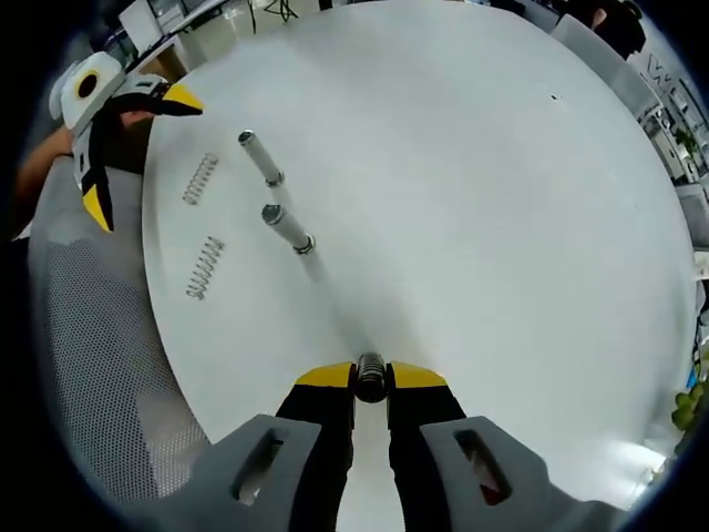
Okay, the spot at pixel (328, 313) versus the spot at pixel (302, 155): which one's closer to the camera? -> the spot at pixel (328, 313)
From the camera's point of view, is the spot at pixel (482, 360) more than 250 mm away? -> no
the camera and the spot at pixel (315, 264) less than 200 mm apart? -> yes
